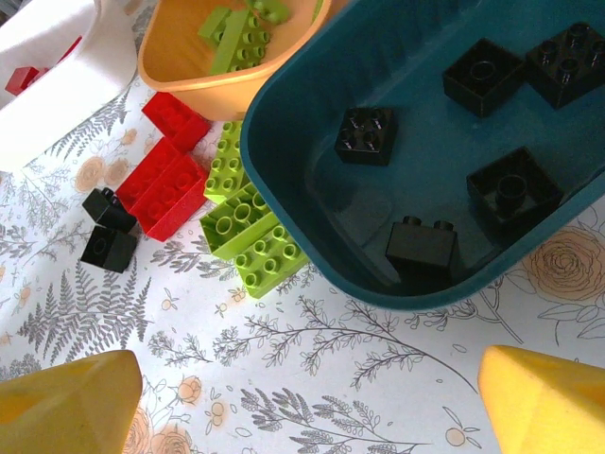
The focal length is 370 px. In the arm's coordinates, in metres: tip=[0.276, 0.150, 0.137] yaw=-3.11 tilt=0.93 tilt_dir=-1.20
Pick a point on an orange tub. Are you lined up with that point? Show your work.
Orange tub: pixel (175, 59)
Spot straight below the gripper: (402, 378)
Gap right in the picture ≈ -0.150 m
Gap up in the picture ≈ 0.254 m
Picture right, in the arm's axes = (cos(yaw), sin(yaw)) = (cos(-3.11), sin(-3.11)) = (-1.000, -0.032)
Picture up, in the arm's axes = (-sin(yaw), cos(yaw)) = (0.032, -1.000)
Move = gap right * picture right + gap up * picture up = -0.150 * (-1.000, -0.032) + 0.254 * (0.032, -1.000) = (0.158, -0.249) m
Goal = tip + move = (0.276, 0.150) + (0.158, -0.249) = (0.434, -0.099) m
Length of the move = sqrt(0.158^2 + (-0.249)^2) = 0.295 m
Lined up (within 0.02 m)? 0.295 >= 0.02, so no
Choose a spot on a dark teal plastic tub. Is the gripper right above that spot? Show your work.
Dark teal plastic tub: pixel (383, 54)
Spot straight below the gripper: (402, 378)
Gap right in the picture ≈ 0.018 m, after correcting for the viewing angle (in raw pixels, the point is left of the landing spot)
Gap up in the picture ≈ 0.196 m
Picture right, in the arm's axes = (cos(yaw), sin(yaw)) = (cos(-3.11), sin(-3.11)) = (-1.000, -0.032)
Picture up, in the arm's axes = (-sin(yaw), cos(yaw)) = (0.032, -1.000)
Move = gap right * picture right + gap up * picture up = 0.018 * (-1.000, -0.032) + 0.196 * (0.032, -1.000) = (-0.012, -0.197) m
Goal = tip + move = (0.276, 0.150) + (-0.012, -0.197) = (0.264, -0.047) m
Length of the move = sqrt((-0.012)^2 + (-0.197)^2) = 0.197 m
Lined up (within 0.02 m)? 0.197 >= 0.02, so no
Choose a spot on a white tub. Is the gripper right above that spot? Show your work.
White tub: pixel (97, 71)
Spot straight below the gripper: (402, 378)
Gap right in the picture ≈ -0.252 m
Gap up in the picture ≈ 0.285 m
Picture right, in the arm's axes = (cos(yaw), sin(yaw)) = (cos(-3.11), sin(-3.11)) = (-1.000, -0.032)
Picture up, in the arm's axes = (-sin(yaw), cos(yaw)) = (0.032, -1.000)
Move = gap right * picture right + gap up * picture up = -0.252 * (-1.000, -0.032) + 0.285 * (0.032, -1.000) = (0.261, -0.277) m
Goal = tip + move = (0.276, 0.150) + (0.261, -0.277) = (0.537, -0.127) m
Length of the move = sqrt(0.261^2 + (-0.277)^2) = 0.381 m
Lined up (within 0.02 m)? 0.381 >= 0.02, so no
